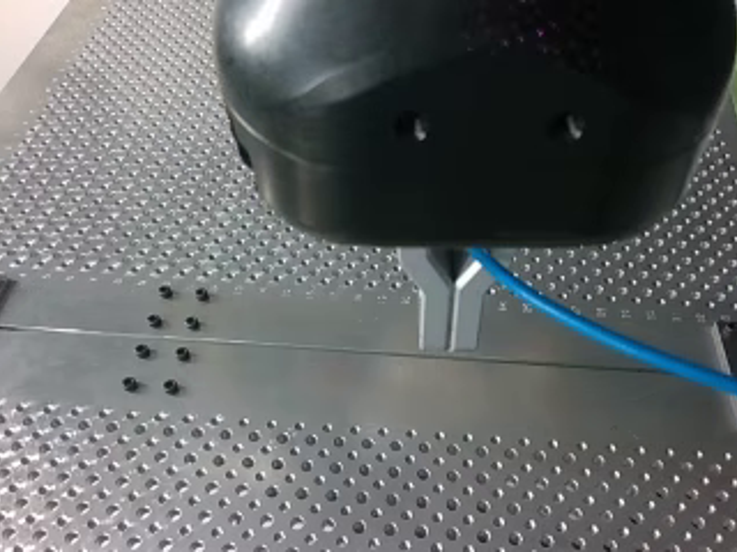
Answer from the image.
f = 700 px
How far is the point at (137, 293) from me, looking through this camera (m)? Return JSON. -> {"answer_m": 0.584}
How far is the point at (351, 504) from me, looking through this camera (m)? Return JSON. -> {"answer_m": 0.456}
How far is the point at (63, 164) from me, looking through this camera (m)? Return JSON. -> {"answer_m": 0.696}
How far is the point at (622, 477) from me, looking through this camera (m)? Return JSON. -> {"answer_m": 0.466}
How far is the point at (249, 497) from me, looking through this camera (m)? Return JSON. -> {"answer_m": 0.461}
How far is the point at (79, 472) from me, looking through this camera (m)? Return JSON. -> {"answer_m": 0.476}
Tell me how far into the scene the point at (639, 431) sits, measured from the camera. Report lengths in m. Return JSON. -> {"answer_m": 0.490}
